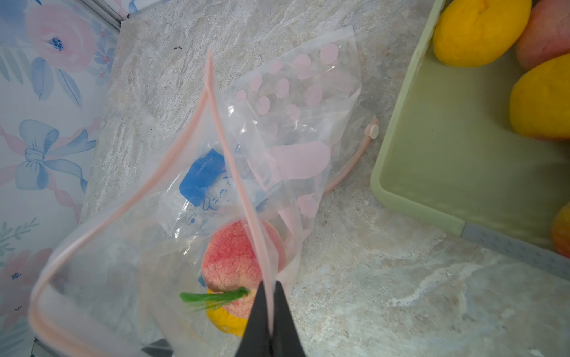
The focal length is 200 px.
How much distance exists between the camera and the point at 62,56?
48.5 centimetres

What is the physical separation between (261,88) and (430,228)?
283mm

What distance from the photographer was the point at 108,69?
22.34 inches

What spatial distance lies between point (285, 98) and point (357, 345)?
0.304 m

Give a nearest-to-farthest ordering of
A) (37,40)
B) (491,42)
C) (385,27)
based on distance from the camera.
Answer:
(491,42) → (385,27) → (37,40)

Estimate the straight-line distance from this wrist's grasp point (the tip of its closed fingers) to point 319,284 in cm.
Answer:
17.6

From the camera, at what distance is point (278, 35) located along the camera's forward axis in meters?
0.334

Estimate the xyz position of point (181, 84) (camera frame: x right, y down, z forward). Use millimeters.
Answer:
(-183, -176, 403)

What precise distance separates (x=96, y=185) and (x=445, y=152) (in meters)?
0.640

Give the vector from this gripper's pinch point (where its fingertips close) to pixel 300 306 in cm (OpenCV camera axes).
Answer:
(3.5, 9.8, 15.4)

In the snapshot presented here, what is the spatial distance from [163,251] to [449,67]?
1.551ft

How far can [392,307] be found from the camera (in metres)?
0.215

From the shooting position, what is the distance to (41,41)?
0.452 meters

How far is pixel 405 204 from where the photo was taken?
156 mm

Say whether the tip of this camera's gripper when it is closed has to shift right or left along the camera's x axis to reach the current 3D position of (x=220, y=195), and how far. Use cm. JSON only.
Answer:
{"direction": "left", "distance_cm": 8.3}

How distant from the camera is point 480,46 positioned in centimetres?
18.9

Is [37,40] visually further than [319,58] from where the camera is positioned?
Yes

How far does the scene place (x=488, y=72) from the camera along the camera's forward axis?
216 millimetres

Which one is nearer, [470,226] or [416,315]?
[470,226]

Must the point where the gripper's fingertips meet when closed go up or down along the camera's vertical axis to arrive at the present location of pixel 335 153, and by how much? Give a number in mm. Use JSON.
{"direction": "up", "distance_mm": 82}

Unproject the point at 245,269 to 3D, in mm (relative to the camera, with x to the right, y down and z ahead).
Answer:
(-18, 58, 138)

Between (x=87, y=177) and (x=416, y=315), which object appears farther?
(x=87, y=177)

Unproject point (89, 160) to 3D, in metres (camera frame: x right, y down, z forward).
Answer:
(-0.487, -0.044, 0.534)

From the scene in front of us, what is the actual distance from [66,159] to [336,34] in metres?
0.651

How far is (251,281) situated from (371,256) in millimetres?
162

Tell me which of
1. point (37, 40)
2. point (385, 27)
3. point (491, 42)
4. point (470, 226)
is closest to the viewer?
point (470, 226)

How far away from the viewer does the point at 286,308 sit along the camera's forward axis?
75mm
